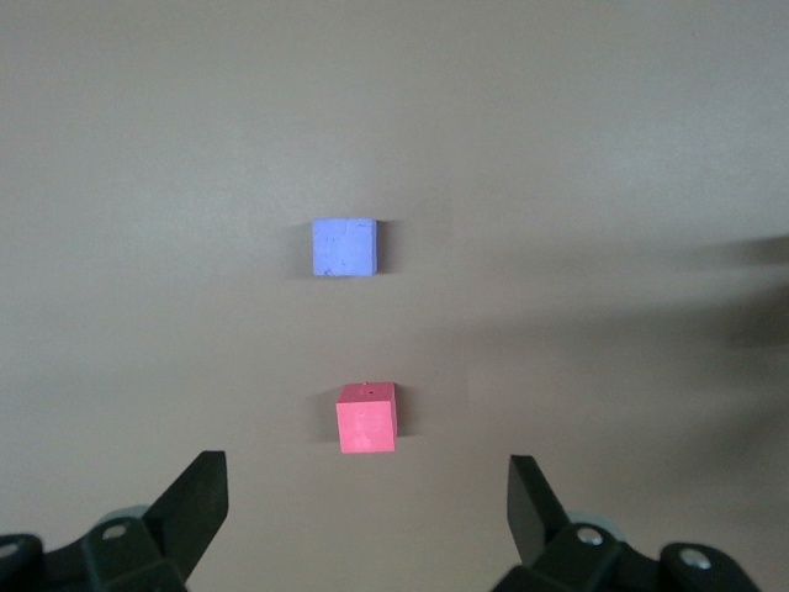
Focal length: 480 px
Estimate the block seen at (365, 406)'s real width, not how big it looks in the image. A grasp on the block seen at (365, 406) requires a jaw opening of about 2.5 inches.
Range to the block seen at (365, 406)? In this image, the depth of the block seen at (365, 406) is roughly 20.4 inches.
